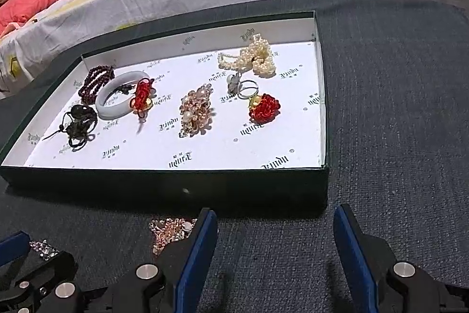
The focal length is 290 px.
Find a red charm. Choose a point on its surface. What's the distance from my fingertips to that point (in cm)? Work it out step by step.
Where the fingertips would meet: at (278, 222), depth ≈ 12.9 cm
Red charm: at (265, 109), depth ≈ 22.2 cm
Ahead = object depth − fingertip depth = 22.2 − 12.9 = 9.3 cm
Right of the fingertips ≈ -0.9 cm
Down from the fingertips ≈ -6.1 cm
Distance = √(ahead² + right² + down²) = √(9.3² + (-0.9)² + (-6.1)²) = 11.2 cm
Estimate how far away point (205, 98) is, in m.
0.250
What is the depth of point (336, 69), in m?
0.272
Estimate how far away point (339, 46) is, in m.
0.305
